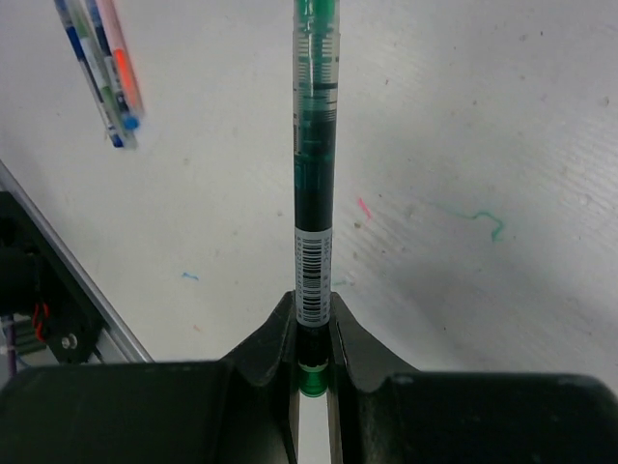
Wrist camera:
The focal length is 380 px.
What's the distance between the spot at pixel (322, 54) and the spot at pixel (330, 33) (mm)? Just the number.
4

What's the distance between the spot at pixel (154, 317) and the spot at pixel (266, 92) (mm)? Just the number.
188

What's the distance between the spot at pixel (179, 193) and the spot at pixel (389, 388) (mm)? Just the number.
258

